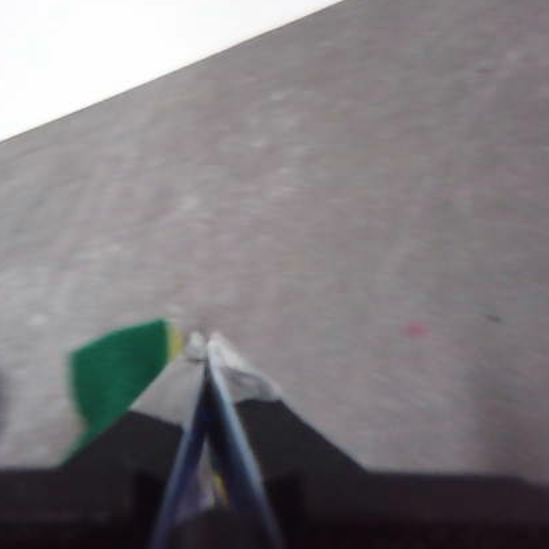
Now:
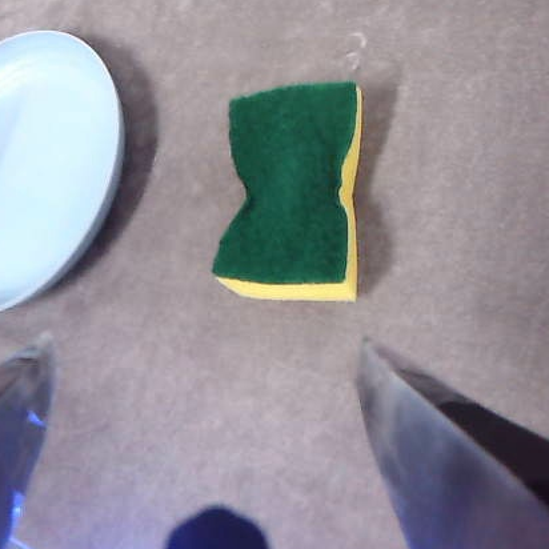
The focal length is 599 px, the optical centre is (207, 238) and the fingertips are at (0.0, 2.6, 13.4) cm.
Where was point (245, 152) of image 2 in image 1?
[83, 386]
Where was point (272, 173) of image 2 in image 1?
[105, 394]
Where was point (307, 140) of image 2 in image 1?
[130, 363]
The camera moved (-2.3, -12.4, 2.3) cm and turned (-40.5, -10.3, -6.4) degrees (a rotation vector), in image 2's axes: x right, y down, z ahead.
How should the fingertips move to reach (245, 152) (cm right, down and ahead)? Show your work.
Same point in image 1: (83, 386)
Lens distortion: small
Without the rotation = (83, 386) rotated by (40.5, 10.3, 6.4) degrees = (200, -71)
Disparity in y = -71 − 152 = -223 px
Pixels from centre = -71 − 238 = -309 px
Depth = (focal length × move down − pixels from centre × move ahead) ÷ disparity = (599 × (-12.4) − (-309) × 2.3) ÷ (-223) = (-7427.6 − (-710.7)) ÷ (-223) = -6716.9 ÷ (-223) = 30.1 cm
Right of the camera = (x − centre x) × depth ÷ focal length = (245 − 207) × 30.1 ÷ 599 = 1.9 cm
Down from the camera = (y − centre y) × depth ÷ focal length = (152 − 238) × 30.1 ÷ 599 = -4.3 cm
Offset = (right, down, depth) − fingertips = (1.9, -4.3, 30.1) − (0.0, 2.6, 13.4) = (1.9, -6.9, 16.7) cm
Would closing now pinch that exact spot? no
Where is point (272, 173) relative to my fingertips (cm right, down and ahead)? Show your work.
Same point in image 1: (105, 394)
Lens distortion: small
Without the rotation = (105, 394) rotated by (40.5, 10.3, 6.4) degrees = (222, -60)
Disparity in y = -60 − 173 = -233 px
Pixels from centre = -60 − 238 = -298 px
Depth = (focal length × move down − pixels from centre × move ahead) ÷ disparity = (599 × (-12.4) − (-298) × 2.3) ÷ (-233) = (-7427.6 − (-685.4)) ÷ (-233) = -6742.2 ÷ (-233) = 28.9 cm
Right of the camera = (x − centre x) × depth ÷ focal length = (272 − 207) × 28.9 ÷ 599 = 3.1 cm
Down from the camera = (y − centre y) × depth ÷ focal length = (173 − 238) × 28.9 ÷ 599 = -3.1 cm
Offset = (right, down, depth) − fingertips = (3.1, -3.1, 28.9) − (0.0, 2.6, 13.4) = (3.1, -5.7, 15.5) cm
Would closing now pinch that exact spot? no
